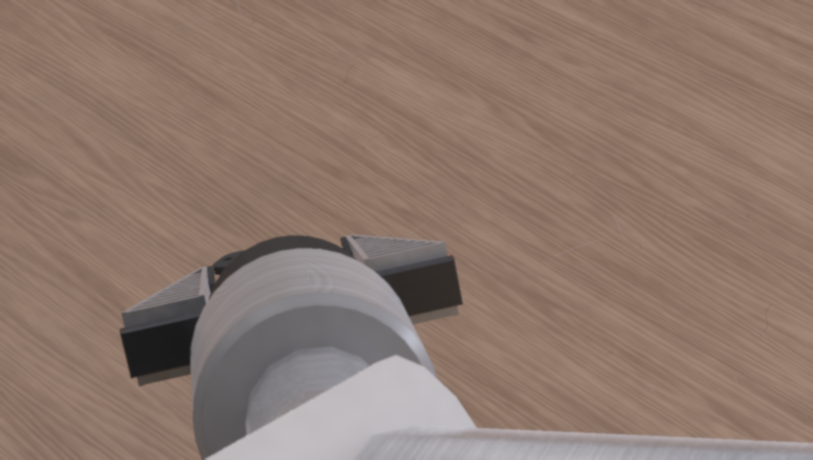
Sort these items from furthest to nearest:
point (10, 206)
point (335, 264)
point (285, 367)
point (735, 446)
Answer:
point (10, 206)
point (335, 264)
point (285, 367)
point (735, 446)

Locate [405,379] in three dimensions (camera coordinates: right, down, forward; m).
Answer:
(0.000, 0.036, 0.408)

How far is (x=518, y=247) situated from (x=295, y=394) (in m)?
0.74

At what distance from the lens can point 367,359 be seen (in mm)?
478

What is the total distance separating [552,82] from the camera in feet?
4.29

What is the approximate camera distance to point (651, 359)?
1.09m

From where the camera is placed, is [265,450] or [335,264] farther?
[335,264]

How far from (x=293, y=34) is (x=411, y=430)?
978 mm

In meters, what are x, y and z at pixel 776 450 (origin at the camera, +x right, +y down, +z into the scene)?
(0.073, 0.044, 0.330)

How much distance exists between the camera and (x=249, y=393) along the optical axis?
475 mm

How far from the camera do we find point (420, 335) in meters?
1.10

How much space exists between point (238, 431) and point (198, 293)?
0.397ft

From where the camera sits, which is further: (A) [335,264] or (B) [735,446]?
(A) [335,264]

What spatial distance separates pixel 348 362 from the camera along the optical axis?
0.47m

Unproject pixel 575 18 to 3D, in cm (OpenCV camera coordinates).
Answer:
(13.9, -17.4, 137.3)

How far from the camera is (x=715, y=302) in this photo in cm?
113.5

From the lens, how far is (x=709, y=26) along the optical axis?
1371 mm

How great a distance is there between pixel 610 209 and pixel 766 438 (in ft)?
0.74

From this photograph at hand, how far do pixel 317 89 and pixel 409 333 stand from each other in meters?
0.83

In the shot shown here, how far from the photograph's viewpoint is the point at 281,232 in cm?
117.3

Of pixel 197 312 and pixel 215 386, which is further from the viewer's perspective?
pixel 197 312

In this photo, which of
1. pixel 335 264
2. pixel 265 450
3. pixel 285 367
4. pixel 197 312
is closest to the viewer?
pixel 265 450

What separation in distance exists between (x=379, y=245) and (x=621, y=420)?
0.47 metres
